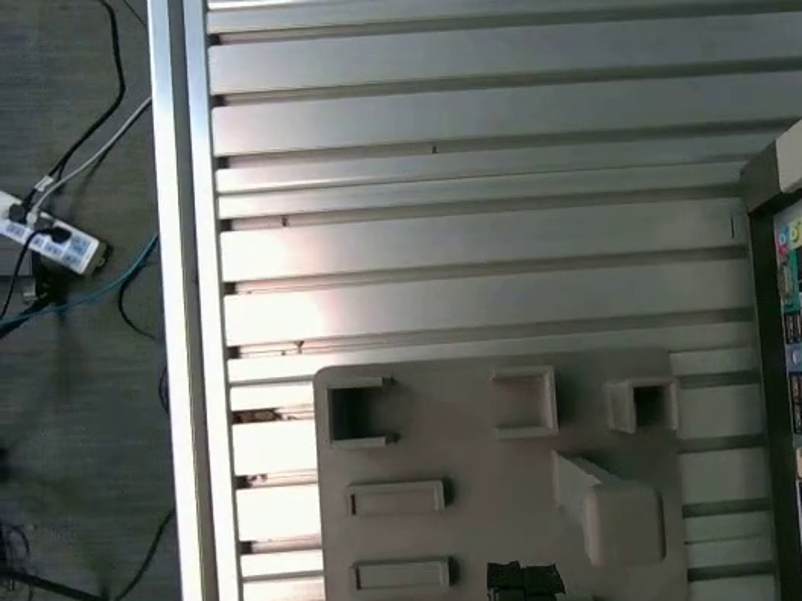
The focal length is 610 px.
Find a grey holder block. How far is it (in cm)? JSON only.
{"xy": [420, 496], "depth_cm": 35.2}
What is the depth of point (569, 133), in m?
0.379
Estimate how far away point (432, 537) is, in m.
0.359
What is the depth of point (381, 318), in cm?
37.2
